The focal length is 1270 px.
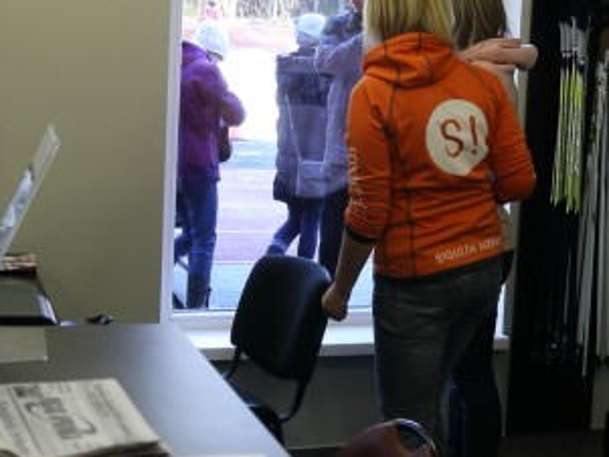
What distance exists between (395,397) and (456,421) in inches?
40.4

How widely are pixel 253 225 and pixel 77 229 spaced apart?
0.63m

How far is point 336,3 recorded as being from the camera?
4.14 meters

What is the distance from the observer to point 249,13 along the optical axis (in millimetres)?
4077

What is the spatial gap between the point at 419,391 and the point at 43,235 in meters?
1.31

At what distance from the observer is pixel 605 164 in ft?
13.7

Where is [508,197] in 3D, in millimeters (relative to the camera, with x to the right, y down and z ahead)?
(519, -80, 3202)

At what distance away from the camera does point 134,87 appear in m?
3.82

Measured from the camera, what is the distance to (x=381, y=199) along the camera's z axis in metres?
3.02

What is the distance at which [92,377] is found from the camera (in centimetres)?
163

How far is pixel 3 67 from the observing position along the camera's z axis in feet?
12.1

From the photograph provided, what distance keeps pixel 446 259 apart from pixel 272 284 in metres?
0.56

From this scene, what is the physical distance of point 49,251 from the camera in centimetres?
382

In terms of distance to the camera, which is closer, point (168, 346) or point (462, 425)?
point (168, 346)

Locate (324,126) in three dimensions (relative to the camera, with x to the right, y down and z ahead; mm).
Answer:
(67, -337, 4174)

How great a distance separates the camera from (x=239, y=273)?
4231 millimetres

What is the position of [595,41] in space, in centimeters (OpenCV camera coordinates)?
(96, -62, 413)

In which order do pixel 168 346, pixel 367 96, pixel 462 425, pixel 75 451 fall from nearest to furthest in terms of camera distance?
pixel 75 451
pixel 168 346
pixel 367 96
pixel 462 425

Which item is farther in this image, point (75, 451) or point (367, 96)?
point (367, 96)

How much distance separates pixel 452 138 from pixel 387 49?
0.87 feet

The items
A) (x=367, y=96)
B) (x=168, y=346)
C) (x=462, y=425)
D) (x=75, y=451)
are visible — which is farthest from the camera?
(x=462, y=425)

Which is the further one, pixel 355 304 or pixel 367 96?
pixel 355 304

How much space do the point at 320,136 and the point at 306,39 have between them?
0.32 meters
